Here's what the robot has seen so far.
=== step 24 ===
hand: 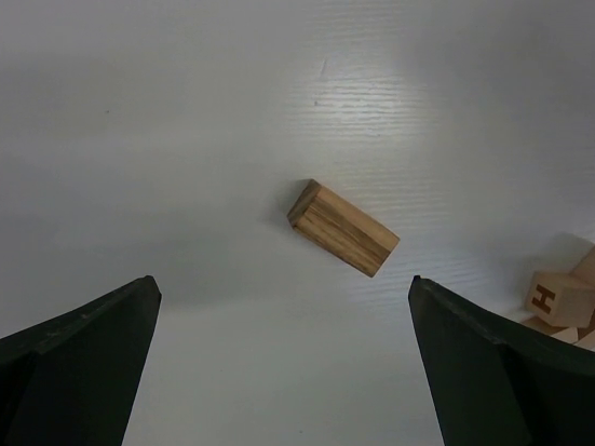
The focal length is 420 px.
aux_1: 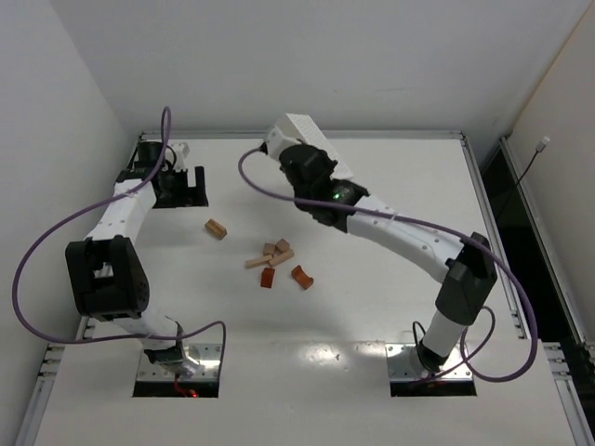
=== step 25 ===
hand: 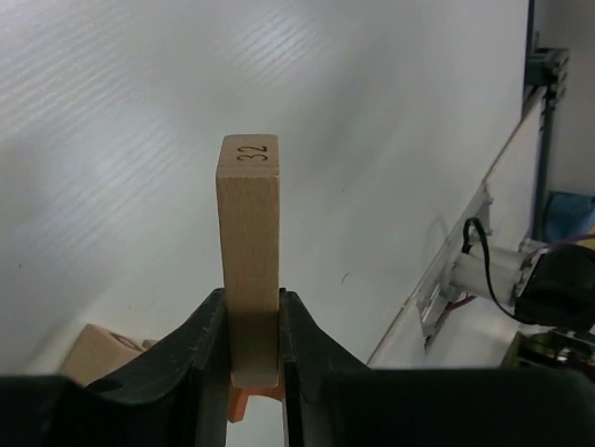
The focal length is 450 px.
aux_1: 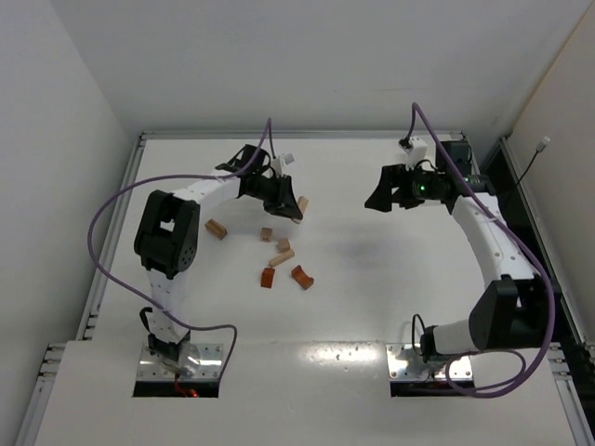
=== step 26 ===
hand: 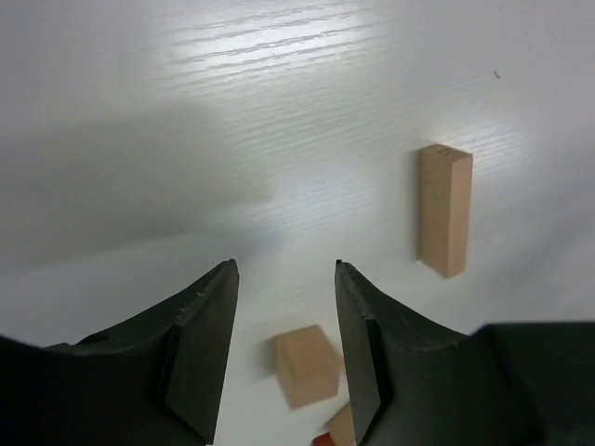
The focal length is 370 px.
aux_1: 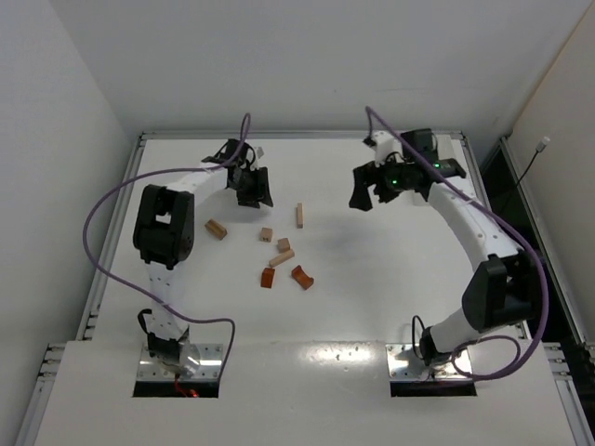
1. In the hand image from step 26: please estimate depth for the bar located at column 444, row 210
19.5cm
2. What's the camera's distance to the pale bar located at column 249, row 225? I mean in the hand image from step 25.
10.7cm
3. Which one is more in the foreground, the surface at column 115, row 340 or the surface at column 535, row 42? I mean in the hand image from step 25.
The surface at column 115, row 340
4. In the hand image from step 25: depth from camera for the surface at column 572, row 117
85.3cm
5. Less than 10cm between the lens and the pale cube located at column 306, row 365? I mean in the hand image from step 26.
Nope
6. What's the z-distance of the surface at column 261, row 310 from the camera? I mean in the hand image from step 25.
12.1cm
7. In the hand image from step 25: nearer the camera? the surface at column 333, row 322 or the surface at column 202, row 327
The surface at column 202, row 327
